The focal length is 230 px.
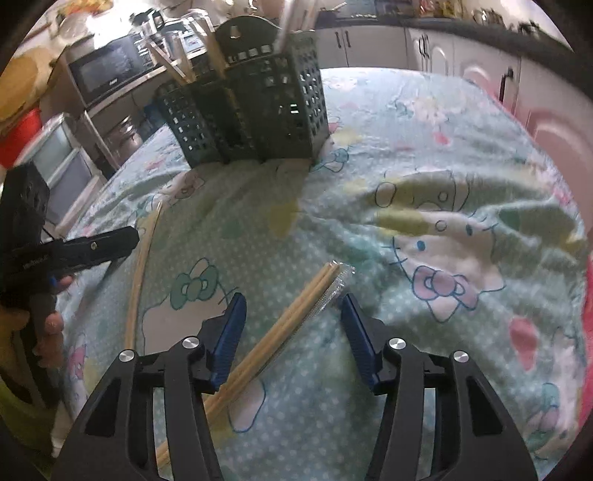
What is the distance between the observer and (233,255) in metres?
0.158

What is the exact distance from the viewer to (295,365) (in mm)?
102

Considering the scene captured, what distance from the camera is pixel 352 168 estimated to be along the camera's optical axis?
18.4cm

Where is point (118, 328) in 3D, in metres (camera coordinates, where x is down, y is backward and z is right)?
(0.074, -0.143, -0.153)

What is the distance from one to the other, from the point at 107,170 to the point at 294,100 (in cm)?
99.8

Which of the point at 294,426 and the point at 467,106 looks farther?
the point at 467,106

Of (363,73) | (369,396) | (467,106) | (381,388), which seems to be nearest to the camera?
(381,388)

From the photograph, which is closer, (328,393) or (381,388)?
(381,388)

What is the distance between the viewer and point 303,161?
0.206 meters

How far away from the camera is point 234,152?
232 mm

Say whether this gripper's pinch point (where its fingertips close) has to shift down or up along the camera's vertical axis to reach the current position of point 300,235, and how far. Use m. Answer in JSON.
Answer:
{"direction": "up", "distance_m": 0.042}

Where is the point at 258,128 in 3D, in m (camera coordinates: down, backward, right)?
(-0.110, -0.196, -0.035)

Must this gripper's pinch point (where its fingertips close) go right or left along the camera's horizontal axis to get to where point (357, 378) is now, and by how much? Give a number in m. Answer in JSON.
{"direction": "right", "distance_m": 0.029}

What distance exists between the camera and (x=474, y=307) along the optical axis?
0.308 feet

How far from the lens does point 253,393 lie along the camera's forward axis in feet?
0.320

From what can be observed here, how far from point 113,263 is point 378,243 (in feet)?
0.857

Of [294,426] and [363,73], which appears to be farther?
[363,73]

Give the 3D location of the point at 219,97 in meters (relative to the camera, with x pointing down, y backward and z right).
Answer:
(-0.137, -0.174, -0.070)

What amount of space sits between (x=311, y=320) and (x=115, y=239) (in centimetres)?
15.0

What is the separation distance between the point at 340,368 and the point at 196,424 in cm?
7.3

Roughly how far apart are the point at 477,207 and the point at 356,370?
14.3 centimetres

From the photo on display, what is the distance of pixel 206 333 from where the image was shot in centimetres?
8.5

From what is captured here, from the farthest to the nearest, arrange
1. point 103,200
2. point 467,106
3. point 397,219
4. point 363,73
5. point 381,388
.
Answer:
1. point 363,73
2. point 103,200
3. point 467,106
4. point 397,219
5. point 381,388

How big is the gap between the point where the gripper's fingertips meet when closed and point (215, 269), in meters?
0.064

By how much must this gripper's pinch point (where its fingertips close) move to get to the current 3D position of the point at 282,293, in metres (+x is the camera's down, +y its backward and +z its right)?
(-0.007, -0.003, -0.008)

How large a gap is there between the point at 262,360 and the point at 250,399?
0.076ft

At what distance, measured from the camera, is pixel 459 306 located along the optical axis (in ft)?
0.319
